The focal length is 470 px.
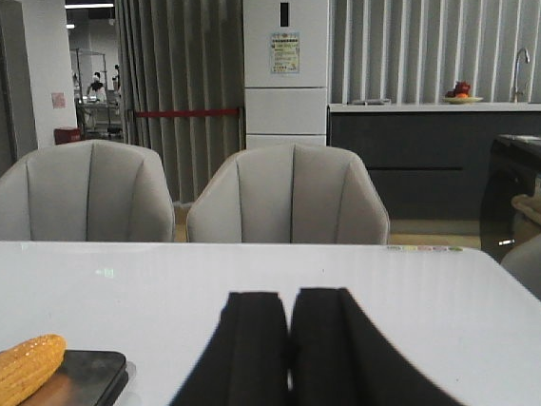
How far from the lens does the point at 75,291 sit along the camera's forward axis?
712 mm

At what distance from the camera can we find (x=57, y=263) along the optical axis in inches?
32.69

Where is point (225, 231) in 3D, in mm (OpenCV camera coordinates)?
(-112, 71, 1171)

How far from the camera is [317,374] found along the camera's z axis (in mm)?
87

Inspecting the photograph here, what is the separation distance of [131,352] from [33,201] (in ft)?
2.67

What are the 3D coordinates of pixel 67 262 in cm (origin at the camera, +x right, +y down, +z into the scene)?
(-35.5, 10.4, 83.0)

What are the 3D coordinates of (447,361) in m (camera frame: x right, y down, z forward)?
(0.196, 0.176, 0.523)

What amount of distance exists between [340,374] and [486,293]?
2.266 feet

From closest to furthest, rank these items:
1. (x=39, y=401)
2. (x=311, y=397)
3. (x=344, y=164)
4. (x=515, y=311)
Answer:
(x=311, y=397) < (x=39, y=401) < (x=515, y=311) < (x=344, y=164)

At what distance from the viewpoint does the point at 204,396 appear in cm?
7.6

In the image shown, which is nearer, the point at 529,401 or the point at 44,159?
the point at 529,401

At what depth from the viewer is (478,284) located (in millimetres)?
724

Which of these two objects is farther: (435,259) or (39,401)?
(435,259)

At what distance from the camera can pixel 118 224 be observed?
1214 mm

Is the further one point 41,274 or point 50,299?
point 41,274

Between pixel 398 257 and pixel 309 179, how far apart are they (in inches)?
16.09

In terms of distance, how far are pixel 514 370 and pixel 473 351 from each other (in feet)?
0.15

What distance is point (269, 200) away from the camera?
1209 mm

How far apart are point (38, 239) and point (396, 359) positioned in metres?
1.28

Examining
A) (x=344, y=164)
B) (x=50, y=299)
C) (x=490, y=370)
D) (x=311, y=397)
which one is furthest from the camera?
(x=344, y=164)

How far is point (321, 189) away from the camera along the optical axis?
117.7 centimetres

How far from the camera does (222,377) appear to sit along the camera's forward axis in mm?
82

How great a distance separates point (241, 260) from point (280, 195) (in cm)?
40.3
